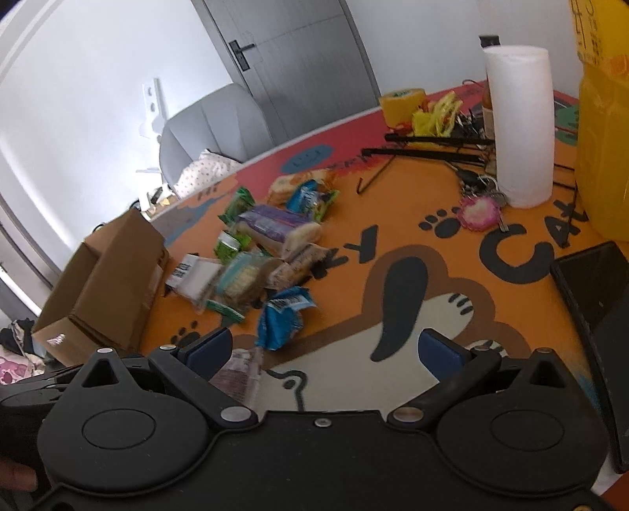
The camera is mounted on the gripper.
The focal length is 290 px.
Could you check if point (213, 315) is closer to the camera than 66 cm?
Answer: Yes.
Could you check if point (124, 115) is closer to the camera than 300 cm?
Answer: Yes.
Could you check if point (122, 344) is closer to the camera than 43 cm?
Answer: Yes.
Could you check if point (148, 131) is closer to the camera than 400 cm?
Answer: Yes.
Could you check if point (234, 471) is closer to the camera than 7 cm?
Answer: Yes.
Could you check if point (397, 83) is closer to the camera than 180 cm?
Answer: Yes.
I need to know: is point (378, 28) over 200 cm from the camera?
Answer: No.
How far apart, point to point, are point (234, 471) and point (122, 344)?
Answer: Estimated: 30.7 cm.
